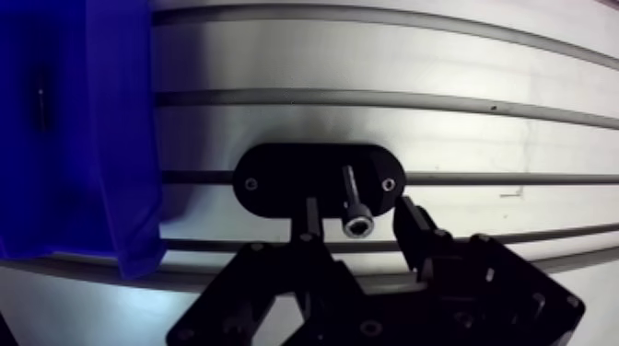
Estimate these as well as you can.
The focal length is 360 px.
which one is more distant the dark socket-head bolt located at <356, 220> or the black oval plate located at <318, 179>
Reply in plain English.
Out of the dark socket-head bolt located at <356, 220> and the black oval plate located at <318, 179>, the one further from the camera is the black oval plate.
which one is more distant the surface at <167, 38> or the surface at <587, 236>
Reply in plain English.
Out of the surface at <167, 38> and the surface at <587, 236>, the one further from the camera is the surface at <587, 236>.
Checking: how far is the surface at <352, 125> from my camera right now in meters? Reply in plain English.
The surface at <352, 125> sits 0.207m from the camera.
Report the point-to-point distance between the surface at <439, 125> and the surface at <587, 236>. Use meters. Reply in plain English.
The surface at <587, 236> lies at a distance from the surface at <439, 125> of about 0.201m.
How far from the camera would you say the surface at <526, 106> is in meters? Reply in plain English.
Relative to the camera, the surface at <526, 106> sits at a depth of 0.208m.
